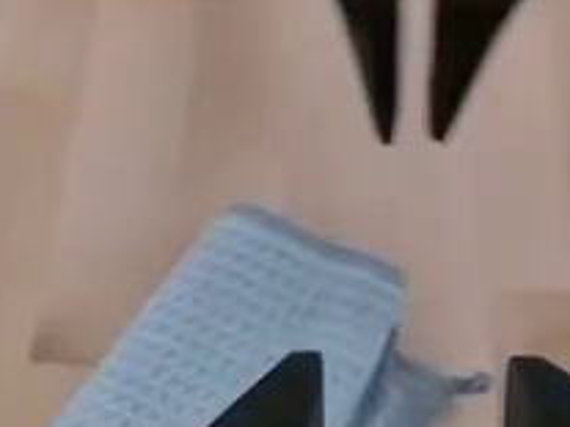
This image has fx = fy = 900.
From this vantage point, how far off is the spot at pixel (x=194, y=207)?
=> About 388 mm
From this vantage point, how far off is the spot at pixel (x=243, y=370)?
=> About 336 mm
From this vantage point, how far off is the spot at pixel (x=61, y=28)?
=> About 425 mm
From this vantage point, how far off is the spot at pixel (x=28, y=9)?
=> About 427 mm
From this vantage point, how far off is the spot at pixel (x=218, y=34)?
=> About 440 mm
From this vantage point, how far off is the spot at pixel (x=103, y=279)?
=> About 364 mm
